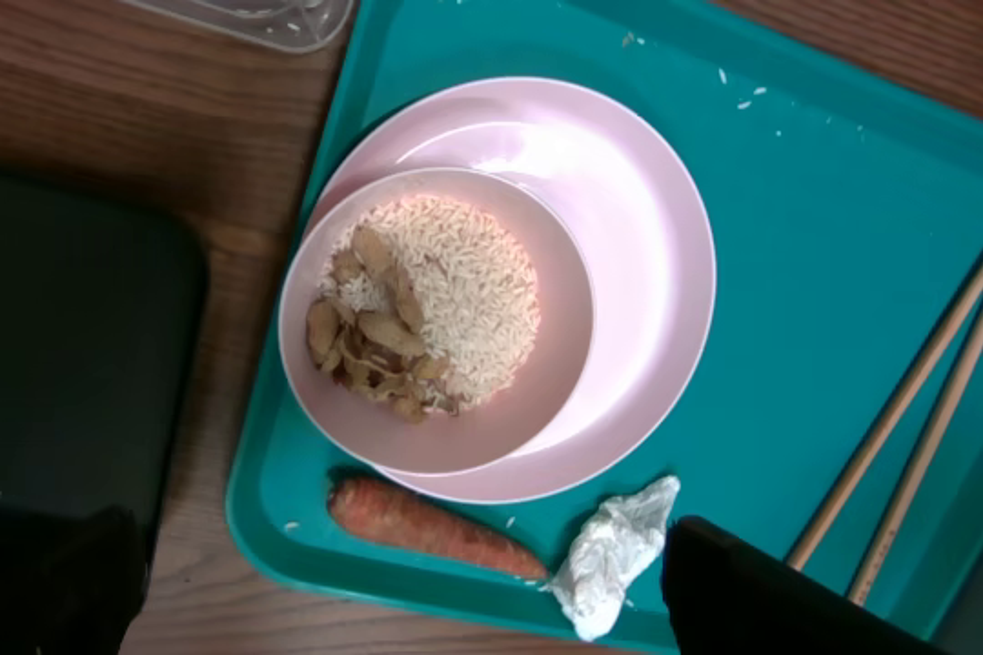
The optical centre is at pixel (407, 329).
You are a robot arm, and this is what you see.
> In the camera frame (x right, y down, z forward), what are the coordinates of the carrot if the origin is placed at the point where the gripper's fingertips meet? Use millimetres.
(-12, 47, 169)
